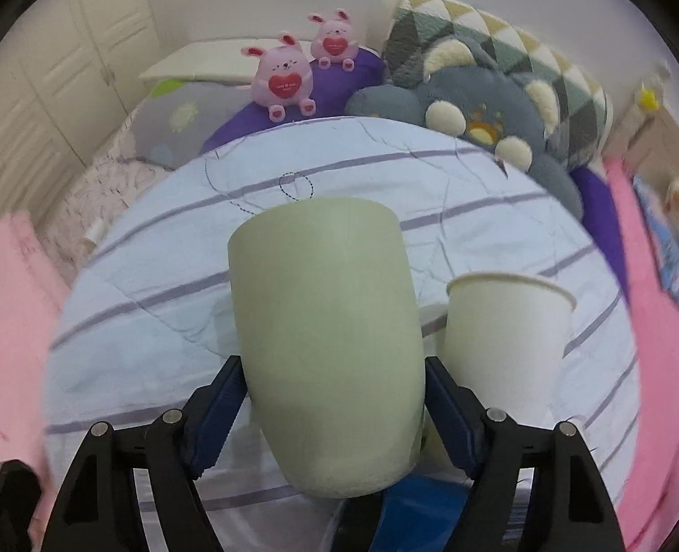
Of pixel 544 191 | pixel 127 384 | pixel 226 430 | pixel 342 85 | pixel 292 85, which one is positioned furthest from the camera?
pixel 342 85

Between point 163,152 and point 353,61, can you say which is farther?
point 163,152

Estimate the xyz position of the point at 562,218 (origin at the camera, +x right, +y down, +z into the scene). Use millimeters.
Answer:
(213, -58, 198)

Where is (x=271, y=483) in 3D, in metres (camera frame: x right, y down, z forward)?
(-0.036, 0.109, 0.112)

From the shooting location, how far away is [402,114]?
532 millimetres

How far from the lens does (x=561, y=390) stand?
13.6 centimetres

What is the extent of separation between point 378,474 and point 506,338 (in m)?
0.07

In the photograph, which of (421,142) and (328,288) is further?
(421,142)

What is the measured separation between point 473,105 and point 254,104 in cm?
47.0

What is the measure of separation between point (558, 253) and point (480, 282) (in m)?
0.15

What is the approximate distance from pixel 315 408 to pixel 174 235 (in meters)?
0.15

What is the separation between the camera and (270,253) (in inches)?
3.54

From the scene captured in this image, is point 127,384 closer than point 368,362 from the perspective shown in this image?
No

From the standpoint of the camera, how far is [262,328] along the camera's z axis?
0.09 m

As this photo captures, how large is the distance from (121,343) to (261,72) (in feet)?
1.51

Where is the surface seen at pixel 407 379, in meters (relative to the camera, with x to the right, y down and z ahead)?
(0.024, 0.035, 0.088)

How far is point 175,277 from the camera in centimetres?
15.4

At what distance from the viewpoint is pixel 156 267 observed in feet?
0.51

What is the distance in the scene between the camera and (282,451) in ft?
0.28

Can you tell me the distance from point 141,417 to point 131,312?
68 millimetres

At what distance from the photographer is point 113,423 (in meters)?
0.11

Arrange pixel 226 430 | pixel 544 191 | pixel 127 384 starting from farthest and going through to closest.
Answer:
pixel 544 191 > pixel 127 384 > pixel 226 430

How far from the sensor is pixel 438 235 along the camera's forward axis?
0.18m
